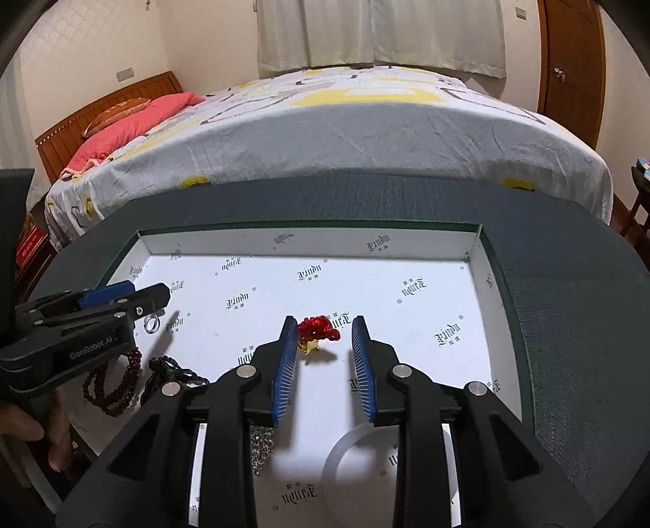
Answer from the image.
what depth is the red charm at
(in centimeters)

12.5 cm

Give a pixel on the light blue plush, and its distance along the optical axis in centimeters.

I don't see a light blue plush.

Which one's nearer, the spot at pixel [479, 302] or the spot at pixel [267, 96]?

the spot at pixel [479, 302]

